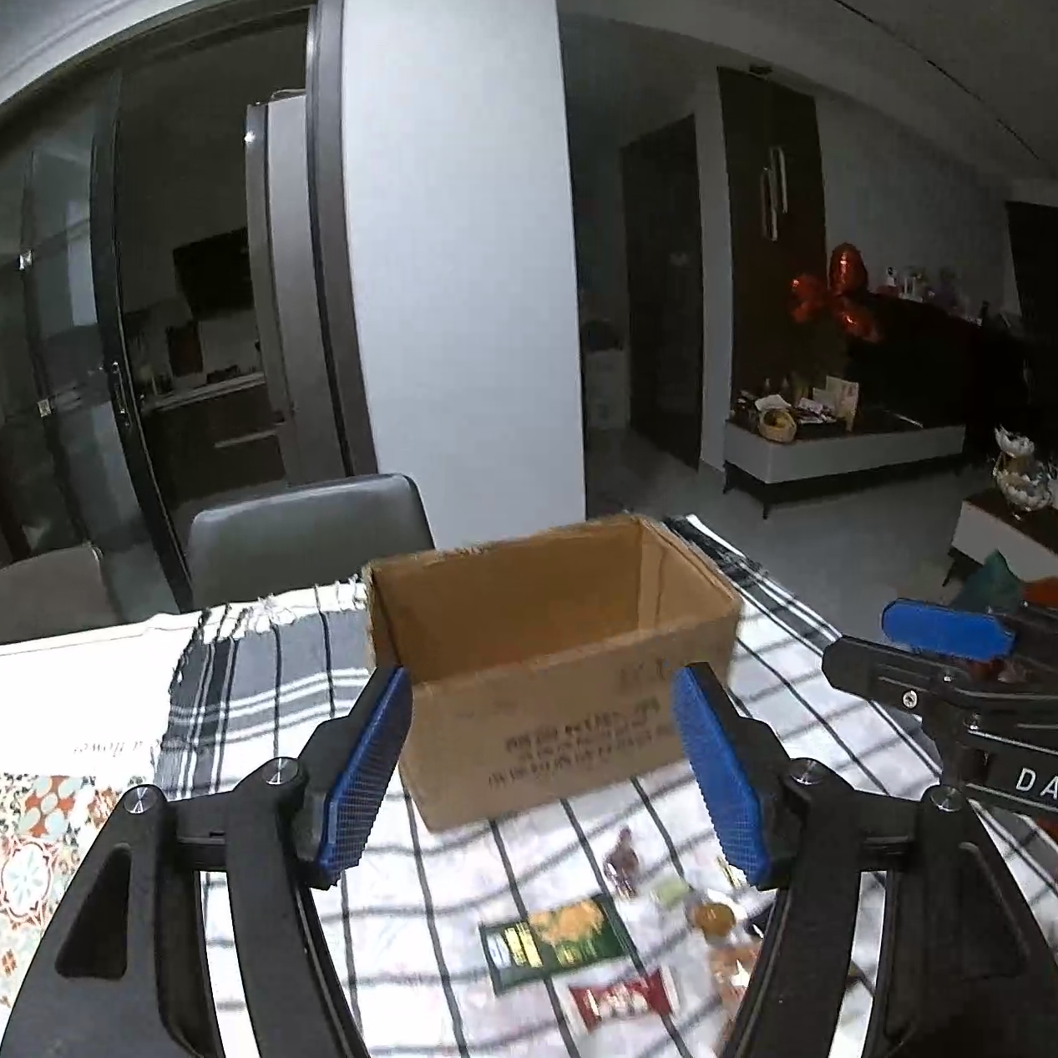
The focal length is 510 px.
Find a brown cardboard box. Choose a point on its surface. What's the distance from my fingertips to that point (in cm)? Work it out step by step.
Where the fingertips would meet: at (541, 674), depth ~ 13.1 cm
Brown cardboard box: at (513, 724), depth ~ 28.8 cm
Forward = object depth - fingertip depth = 28.8 - 13.1 = 15.7 cm
Right of the fingertips ~ -1.7 cm
Down from the fingertips ~ 7.3 cm
Distance = sqrt(forward**2 + right**2 + down**2) = sqrt(15.7**2 + (-1.7)**2 + 7.3**2) = 17.4 cm
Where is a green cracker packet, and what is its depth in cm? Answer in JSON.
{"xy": [579, 935], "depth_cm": 24.3}
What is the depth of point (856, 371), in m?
2.392
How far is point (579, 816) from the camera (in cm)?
33.7
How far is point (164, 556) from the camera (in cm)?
133.1
